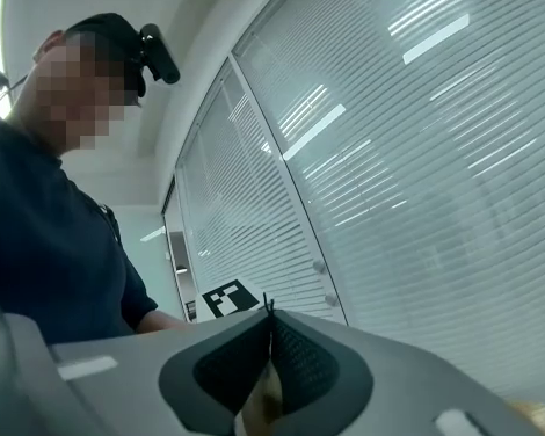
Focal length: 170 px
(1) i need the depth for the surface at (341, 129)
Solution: About 0.45 m.
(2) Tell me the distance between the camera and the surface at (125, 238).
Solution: Somewhere near 1.89 m.
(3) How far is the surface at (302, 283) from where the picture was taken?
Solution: Depth: 0.57 m.
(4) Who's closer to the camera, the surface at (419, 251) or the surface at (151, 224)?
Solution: The surface at (419, 251), it seems.
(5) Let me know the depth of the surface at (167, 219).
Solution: Its depth is about 2.24 m.
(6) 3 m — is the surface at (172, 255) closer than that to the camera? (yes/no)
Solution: Yes.
